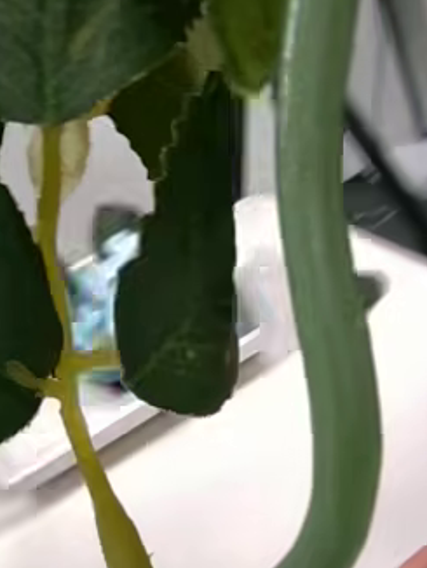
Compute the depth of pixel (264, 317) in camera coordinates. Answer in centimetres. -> About 76.5 centimetres from the camera.
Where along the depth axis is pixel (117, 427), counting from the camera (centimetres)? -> Roughly 72.7 centimetres.
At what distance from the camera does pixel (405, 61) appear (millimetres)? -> Depth: 2734 millimetres.
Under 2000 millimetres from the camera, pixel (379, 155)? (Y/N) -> Y
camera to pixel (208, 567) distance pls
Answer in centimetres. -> Approximately 56.1 centimetres.
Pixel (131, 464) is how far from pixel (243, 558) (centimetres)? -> The distance is about 20.0 centimetres.
